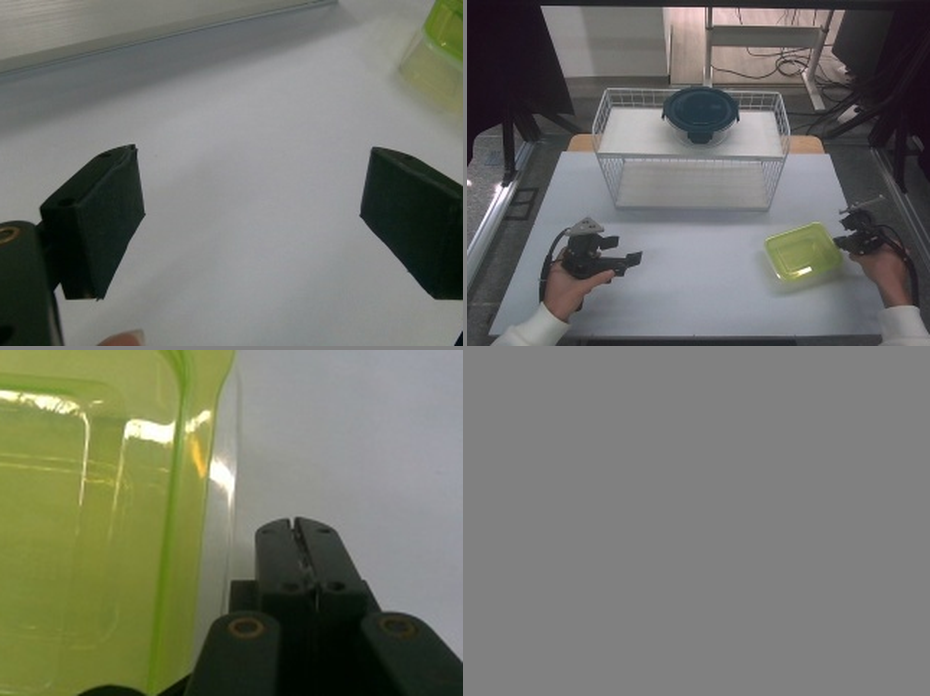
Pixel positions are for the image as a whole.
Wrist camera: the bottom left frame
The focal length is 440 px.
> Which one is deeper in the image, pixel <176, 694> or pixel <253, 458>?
Pixel <253, 458>.
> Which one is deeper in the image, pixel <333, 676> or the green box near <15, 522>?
The green box near <15, 522>.
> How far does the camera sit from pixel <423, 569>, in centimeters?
Roughly 13.6 centimeters.
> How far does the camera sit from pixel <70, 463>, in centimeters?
Roughly 14.4 centimeters.
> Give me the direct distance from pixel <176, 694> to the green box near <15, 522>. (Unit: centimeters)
Roughly 10.1 centimeters.
